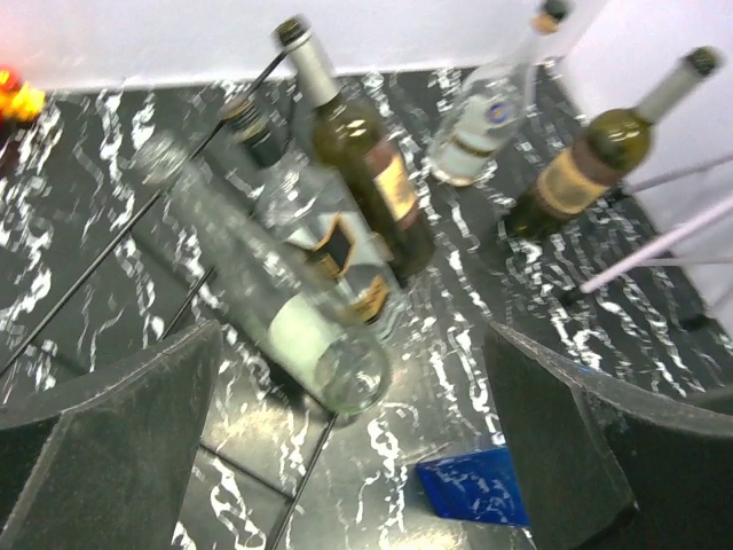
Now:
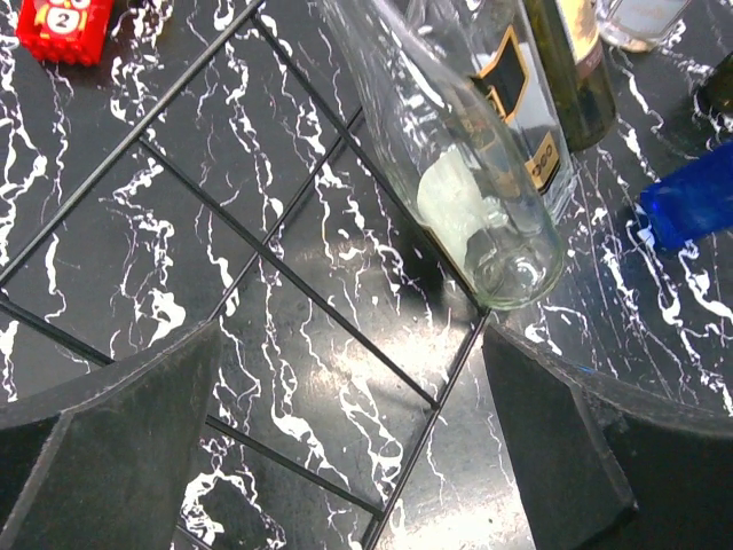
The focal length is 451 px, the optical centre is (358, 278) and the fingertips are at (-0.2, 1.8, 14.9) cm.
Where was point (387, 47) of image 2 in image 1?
[236, 241]
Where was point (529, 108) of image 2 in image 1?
[357, 263]
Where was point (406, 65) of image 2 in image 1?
[251, 253]
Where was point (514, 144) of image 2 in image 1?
[345, 294]
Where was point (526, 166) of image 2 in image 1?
[357, 307]
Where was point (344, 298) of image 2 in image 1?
[216, 408]
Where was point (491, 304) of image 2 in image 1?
[339, 409]
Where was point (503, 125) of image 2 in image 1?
[334, 282]
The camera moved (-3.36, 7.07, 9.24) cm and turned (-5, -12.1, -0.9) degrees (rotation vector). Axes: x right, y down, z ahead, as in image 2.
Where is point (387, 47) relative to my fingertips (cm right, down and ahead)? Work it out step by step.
In image 1: (236, 241)
Lens distortion: small
With the camera's turn undone = (236, 241) rotated by (5, 12.1, 0.9) degrees = (334, 202)
Shift in y = 202 - 47 = 155 px
Pixels from centre = 202 - 278 = -76 px
Depth = (focal length * move down - pixels from centre * move ahead) / shift = (451 * 7.07 - (-76) * 9.24) / 155 = (3188.57 - (-702.24)) / 155 = 3890.81 / 155 = 25.1 cm
Right of the camera ≈ 1.7 cm
Down from the camera ≈ -13.0 cm
Offset = (right, down, depth) - fingertips = (1.7, -13.0, 25.1) - (-0.2, 1.8, 14.9) = (1.9, -14.8, 10.2) cm
Between the fingers? no
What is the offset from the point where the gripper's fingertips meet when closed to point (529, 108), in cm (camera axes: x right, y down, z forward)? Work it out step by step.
In image 1: (357, 263)
Lens distortion: small
With the camera's turn undone = (357, 263) rotated by (5, 12.1, 0.9) degrees = (455, 223)
Shift in y = 223 - 108 = 115 px
Pixels from centre = 223 - 278 = -55 px
Depth = (focal length * move down - pixels from centre * move ahead) / shift = (451 * 7.07 - (-55) * 9.24) / 115 = (3188.57 - (-508.2)) / 115 = 3696.77 / 115 = 32.1 cm
Right of the camera ≈ 12.4 cm
Down from the camera ≈ -12.3 cm
Offset = (right, down, depth) - fingertips = (12.4, -12.3, 32.1) - (-0.2, 1.8, 14.9) = (12.6, -14.1, 17.2) cm
Between the fingers? no
